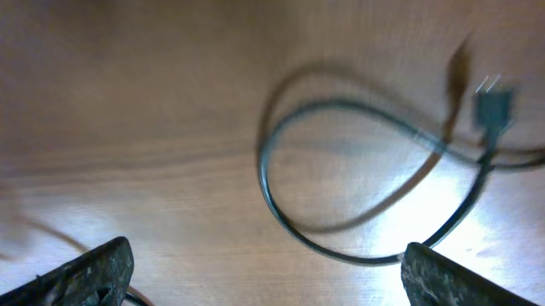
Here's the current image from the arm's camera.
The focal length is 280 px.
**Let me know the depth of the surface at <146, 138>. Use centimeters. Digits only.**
18.8

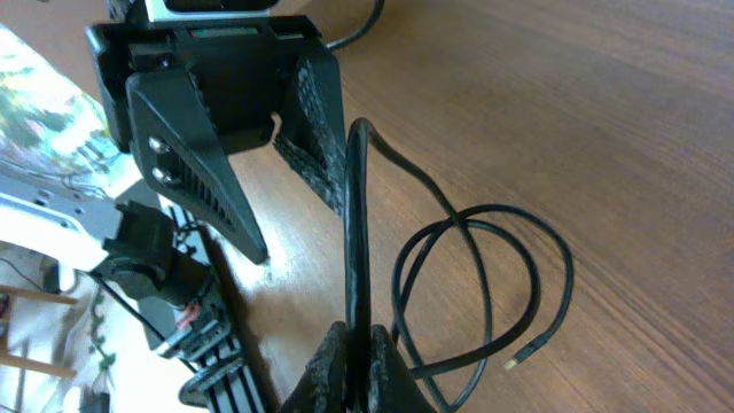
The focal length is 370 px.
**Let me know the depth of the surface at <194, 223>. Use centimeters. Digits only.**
56.5

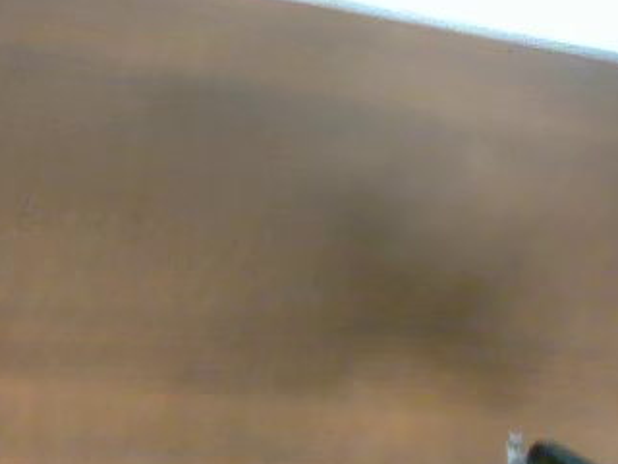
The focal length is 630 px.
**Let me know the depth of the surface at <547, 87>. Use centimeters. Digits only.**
66.4

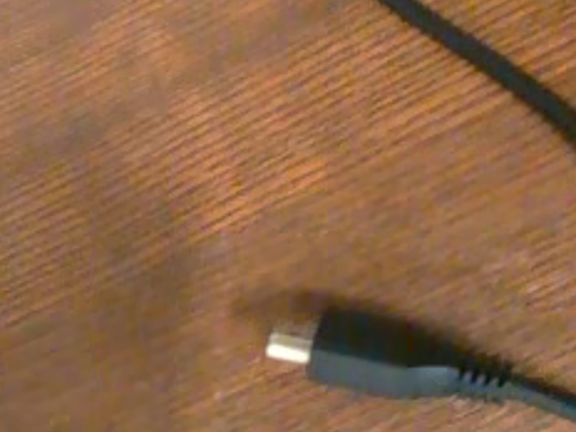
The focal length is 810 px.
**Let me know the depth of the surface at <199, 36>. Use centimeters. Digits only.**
21.8

